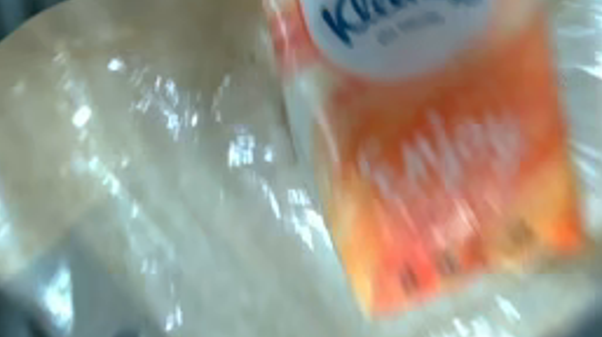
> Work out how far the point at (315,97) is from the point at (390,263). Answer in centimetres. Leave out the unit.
3.8
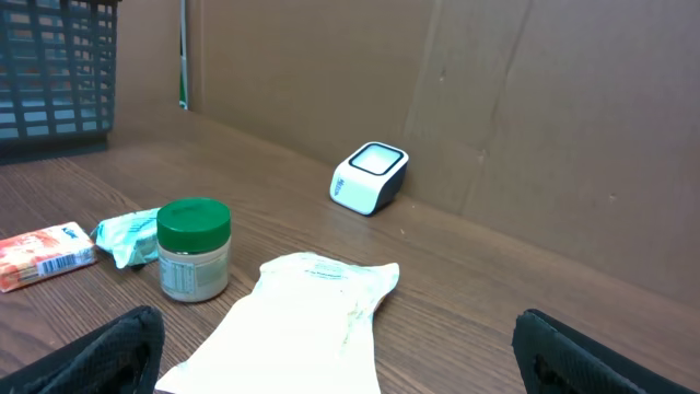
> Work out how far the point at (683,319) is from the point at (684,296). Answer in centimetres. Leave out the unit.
4.7
